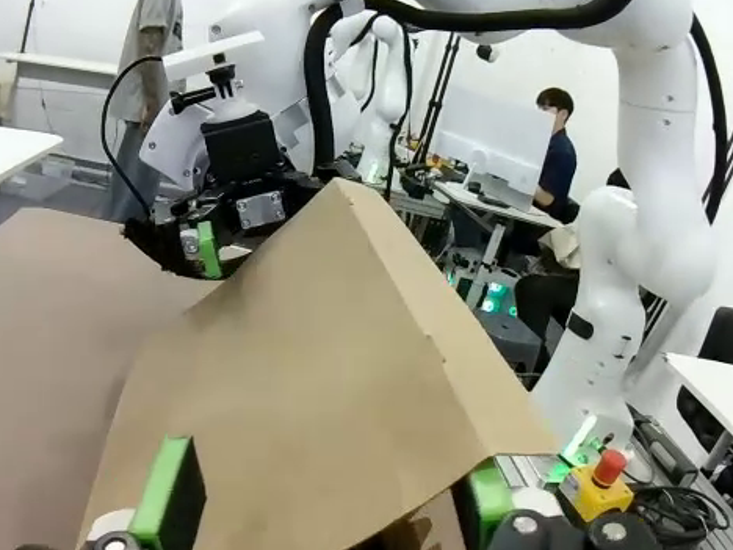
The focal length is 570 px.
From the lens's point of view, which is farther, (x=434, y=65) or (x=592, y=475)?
(x=434, y=65)

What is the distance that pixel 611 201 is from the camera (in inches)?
29.86

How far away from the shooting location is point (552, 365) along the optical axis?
822 mm

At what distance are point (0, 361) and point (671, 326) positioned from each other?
9.388 feet

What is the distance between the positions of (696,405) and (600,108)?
274.9 centimetres

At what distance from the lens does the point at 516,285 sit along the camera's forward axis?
2632mm

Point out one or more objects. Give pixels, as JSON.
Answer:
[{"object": "lid", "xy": [288, 376]}]

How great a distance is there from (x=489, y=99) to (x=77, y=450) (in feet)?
7.80

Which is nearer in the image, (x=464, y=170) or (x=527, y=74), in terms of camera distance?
(x=464, y=170)

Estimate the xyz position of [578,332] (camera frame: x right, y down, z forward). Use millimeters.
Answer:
(305, 81, 772)

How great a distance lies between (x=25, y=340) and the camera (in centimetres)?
45.5

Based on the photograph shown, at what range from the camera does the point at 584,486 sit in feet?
2.20

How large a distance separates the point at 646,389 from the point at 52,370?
2.91m

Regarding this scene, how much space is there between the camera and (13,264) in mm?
570

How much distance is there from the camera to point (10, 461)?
1.064 feet

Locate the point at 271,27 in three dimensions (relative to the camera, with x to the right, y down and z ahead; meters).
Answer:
(-0.072, -0.197, 0.418)

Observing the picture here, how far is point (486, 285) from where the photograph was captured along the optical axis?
2.52m

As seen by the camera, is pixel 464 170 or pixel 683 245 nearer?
pixel 683 245
